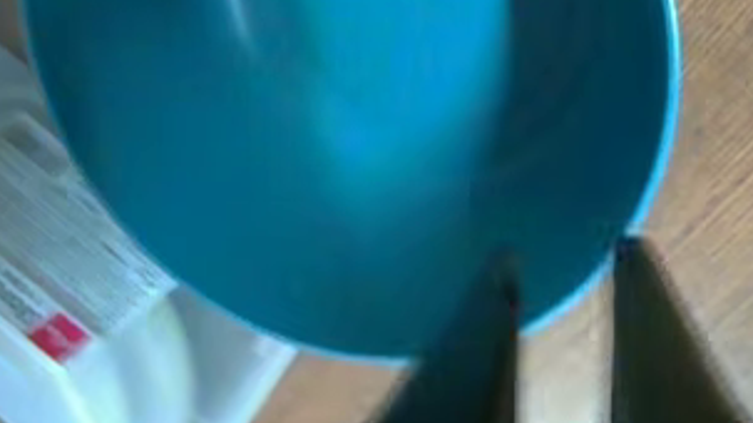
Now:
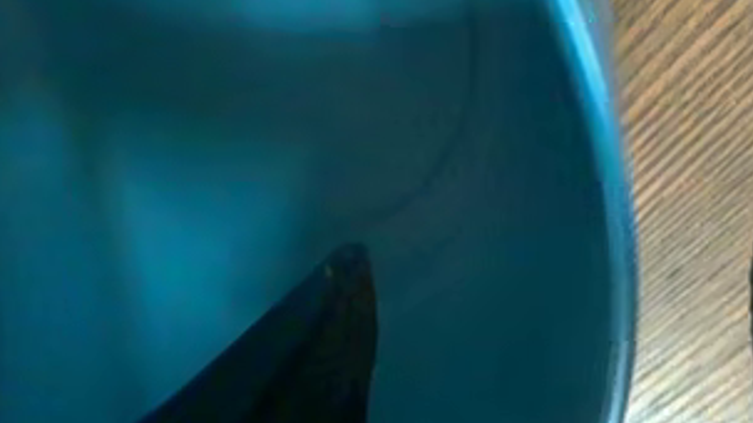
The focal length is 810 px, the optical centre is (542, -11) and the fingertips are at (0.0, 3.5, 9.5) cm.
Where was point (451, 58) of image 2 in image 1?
[555, 4]
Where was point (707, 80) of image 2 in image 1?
[711, 2]
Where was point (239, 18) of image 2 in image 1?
out of view
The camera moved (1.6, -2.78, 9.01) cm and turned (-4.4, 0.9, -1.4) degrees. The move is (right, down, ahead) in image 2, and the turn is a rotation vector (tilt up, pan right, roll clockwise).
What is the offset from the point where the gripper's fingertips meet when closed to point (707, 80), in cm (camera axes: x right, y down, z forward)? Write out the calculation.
In image 1: (711, 2)
Lens distortion: small
With the camera's turn undone = (711, 2) rotated by (4.4, -0.9, 1.4) degrees = (698, -56)
Parallax in y = -56 - 80 = -136 px
Pixels from centre = -56 - (-11) = -45 px
Depth = (focal length * move down - pixels from centre * move ahead) / parallax = (810 * (-2.78) - (-45) * 9.01) / (-136) = (-2251.8 - (-405.45)) / (-136) = -1846.35 / (-136) = 13.6 cm
Right of the camera = (x - centre x) * depth / focal length = (707 - 542) * 13.6 / 810 = 2.8 cm
Down from the camera = (y - centre y) * depth / focal length = (80 - (-11)) * 13.6 / 810 = 1.5 cm
From the fingertips = (right, down, depth) - fingertips = (2.8, 1.5, 13.6) - (0.0, 3.5, 9.5) = (2.8, -2.0, 4.1) cm
If I closed now, would that point be between the fingertips? no
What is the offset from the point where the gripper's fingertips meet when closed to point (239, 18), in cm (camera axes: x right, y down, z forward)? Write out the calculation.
In image 1: out of view, so can't triangulate
Depth ≈ 15.3 cm
Right of the camera = (x - centre x) * depth / focal length = (239 - 542) * 15.3 / 810 = -5.7 cm
Down from the camera = (y - centre y) * depth / focal length = (18 - (-11)) * 15.3 / 810 = 0.5 cm
From the fingertips = (right, down, depth) - fingertips = (-5.7, 0.5, 15.3) - (0.0, 3.5, 9.5) = (-5.7, -3.0, 5.8) cm
If I closed now, would that point be between the fingertips? no
